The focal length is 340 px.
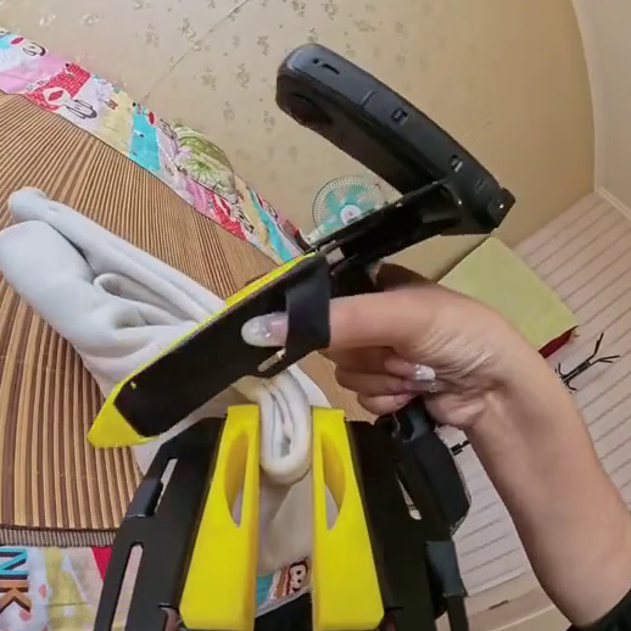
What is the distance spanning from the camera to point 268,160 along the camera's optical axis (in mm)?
1773

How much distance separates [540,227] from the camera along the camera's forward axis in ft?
9.41

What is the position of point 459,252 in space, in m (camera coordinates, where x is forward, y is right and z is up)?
(2.785, 1.191, 0.566)

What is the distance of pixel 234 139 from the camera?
162.8 centimetres

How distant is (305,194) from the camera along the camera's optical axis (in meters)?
2.00

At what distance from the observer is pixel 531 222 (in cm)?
278.6

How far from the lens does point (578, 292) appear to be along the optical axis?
247.2 cm

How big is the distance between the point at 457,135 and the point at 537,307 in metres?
1.33

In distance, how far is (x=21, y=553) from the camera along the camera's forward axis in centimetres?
13.1

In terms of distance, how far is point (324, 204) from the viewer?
183.5 cm

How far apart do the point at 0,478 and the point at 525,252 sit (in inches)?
137.78

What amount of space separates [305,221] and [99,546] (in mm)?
2072

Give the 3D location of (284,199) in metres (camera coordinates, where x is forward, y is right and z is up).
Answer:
(1.966, -0.168, 0.674)

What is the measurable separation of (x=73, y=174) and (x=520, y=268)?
2.85 metres

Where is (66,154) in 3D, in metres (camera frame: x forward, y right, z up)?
(0.533, -0.454, 0.344)

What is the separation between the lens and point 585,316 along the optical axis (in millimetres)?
2372

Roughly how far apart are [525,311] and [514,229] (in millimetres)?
857
